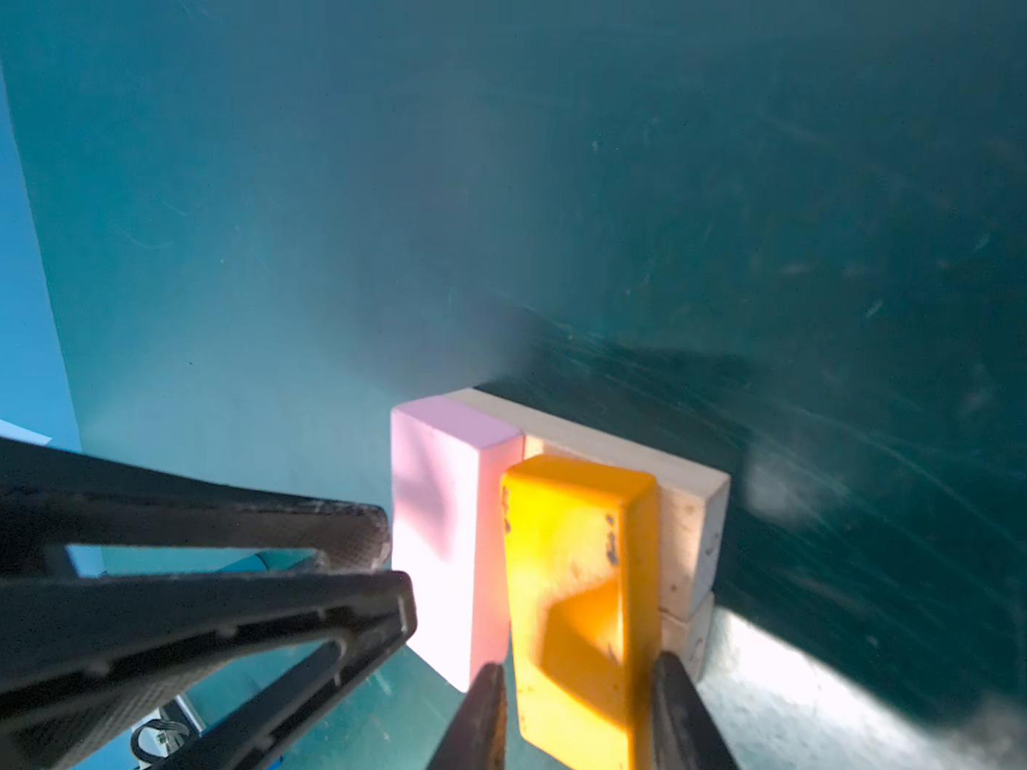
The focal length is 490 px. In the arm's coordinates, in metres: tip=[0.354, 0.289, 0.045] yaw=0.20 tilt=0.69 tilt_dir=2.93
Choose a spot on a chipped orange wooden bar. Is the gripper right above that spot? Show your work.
Chipped orange wooden bar: at (580, 609)
Going straight down, the gripper lands at: (563, 683)
Error right in the image ≈ 0.005 m
Error up in the image ≈ 0.017 m
Image right, in the arm's axes = (cos(yaw), sin(yaw)) = (cos(0.20), sin(0.20)) = (0.980, 0.199)
Image up, in the arm's axes = (-sin(yaw), cos(yaw)) = (-0.199, 0.980)
Move = error right · image right + error up · image up = 0.005 · (0.980, 0.199) + 0.017 · (-0.199, 0.980) = (0.002, 0.018) m
New position = tip + move = (0.354, 0.289) + (0.002, 0.018) = (0.356, 0.307) m
Length of the move = √(0.002² + 0.018²) = 0.018 m
Lined up (within 0.02 m)? 0.018 < 0.02, so yes
